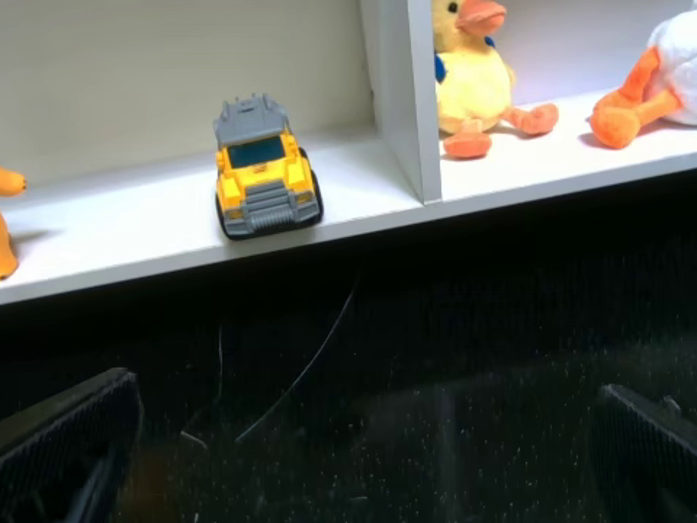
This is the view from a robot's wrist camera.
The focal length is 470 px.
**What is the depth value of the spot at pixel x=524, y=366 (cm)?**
around 30.0 cm

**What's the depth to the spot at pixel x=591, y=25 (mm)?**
around 398 mm

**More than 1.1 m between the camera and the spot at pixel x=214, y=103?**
no

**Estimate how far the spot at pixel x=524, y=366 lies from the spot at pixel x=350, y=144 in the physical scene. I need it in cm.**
around 23.4 cm

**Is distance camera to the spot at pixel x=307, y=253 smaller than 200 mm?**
no

